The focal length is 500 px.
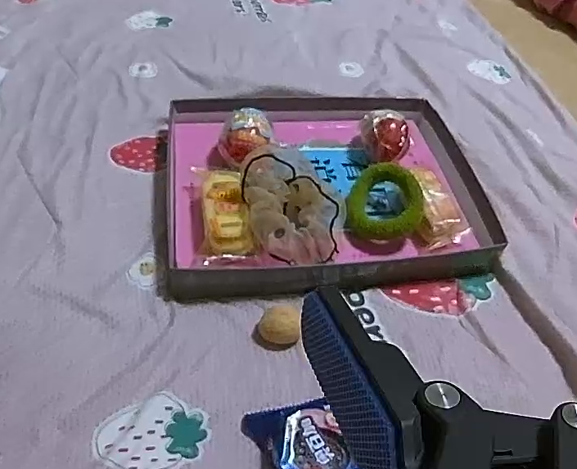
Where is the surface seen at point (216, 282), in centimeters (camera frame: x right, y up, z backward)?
(-5.6, -3.8, -39.9)

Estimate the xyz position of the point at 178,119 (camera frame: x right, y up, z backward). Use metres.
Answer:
(-0.119, 0.126, -0.538)

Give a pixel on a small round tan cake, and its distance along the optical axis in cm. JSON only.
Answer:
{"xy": [277, 324], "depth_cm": 37.7}

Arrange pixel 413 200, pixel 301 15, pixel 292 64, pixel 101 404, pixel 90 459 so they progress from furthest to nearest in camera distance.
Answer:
1. pixel 301 15
2. pixel 292 64
3. pixel 413 200
4. pixel 101 404
5. pixel 90 459

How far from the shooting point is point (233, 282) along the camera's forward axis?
0.401 meters

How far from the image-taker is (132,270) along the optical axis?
0.406 m

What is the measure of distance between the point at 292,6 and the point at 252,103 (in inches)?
12.87

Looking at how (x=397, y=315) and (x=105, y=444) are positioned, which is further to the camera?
(x=397, y=315)

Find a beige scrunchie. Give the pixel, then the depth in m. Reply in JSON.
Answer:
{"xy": [290, 214], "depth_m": 0.444}

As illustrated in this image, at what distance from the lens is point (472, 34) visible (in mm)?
787

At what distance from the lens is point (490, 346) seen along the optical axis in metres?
0.395

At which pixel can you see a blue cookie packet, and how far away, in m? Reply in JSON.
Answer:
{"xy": [306, 449], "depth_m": 0.307}

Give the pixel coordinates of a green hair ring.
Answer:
(382, 201)

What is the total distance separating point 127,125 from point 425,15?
0.578 meters

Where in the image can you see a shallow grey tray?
[333,277]

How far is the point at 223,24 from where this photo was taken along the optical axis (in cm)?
70.7

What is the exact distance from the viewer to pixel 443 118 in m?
0.610

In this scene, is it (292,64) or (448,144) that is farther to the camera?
(292,64)

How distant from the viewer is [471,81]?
0.679m

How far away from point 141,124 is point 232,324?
266 mm

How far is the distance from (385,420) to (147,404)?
0.918 feet

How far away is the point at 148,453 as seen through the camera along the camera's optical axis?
0.302m
